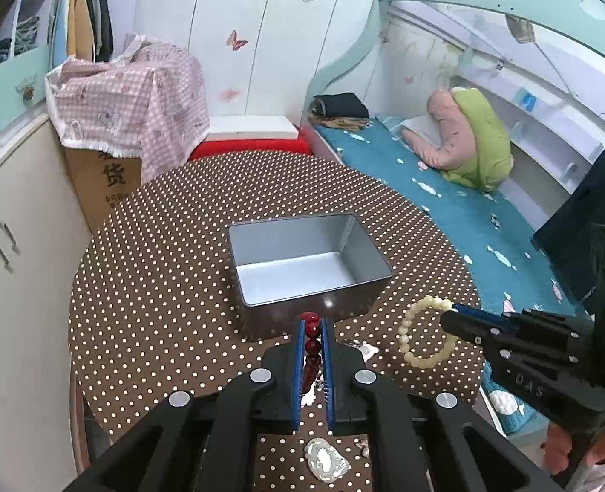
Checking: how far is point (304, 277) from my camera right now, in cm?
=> 30.6 centimetres
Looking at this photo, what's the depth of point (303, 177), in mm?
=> 465 millimetres
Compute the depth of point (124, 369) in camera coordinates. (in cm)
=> 19.0 centimetres
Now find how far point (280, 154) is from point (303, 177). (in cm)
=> 9.2 centimetres
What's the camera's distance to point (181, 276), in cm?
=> 27.8 centimetres
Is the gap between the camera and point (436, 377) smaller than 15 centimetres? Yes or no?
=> no
